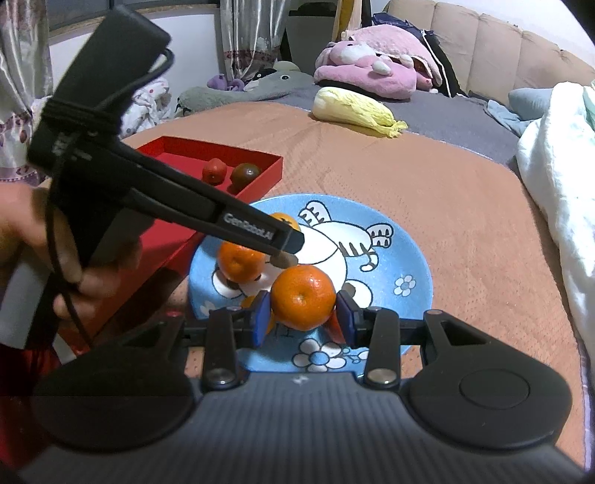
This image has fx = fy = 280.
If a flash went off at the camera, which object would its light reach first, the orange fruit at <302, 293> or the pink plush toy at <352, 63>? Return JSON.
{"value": "the orange fruit"}
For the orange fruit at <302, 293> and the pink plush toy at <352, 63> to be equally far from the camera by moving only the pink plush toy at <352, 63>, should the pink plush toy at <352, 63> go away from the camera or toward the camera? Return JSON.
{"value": "toward the camera"}
